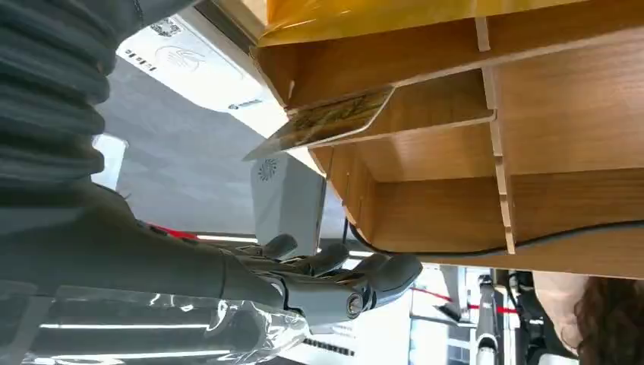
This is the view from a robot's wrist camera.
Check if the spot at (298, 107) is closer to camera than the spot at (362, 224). Yes
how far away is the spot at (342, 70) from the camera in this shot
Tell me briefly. Depth: 162mm.
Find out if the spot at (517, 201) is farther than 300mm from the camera No
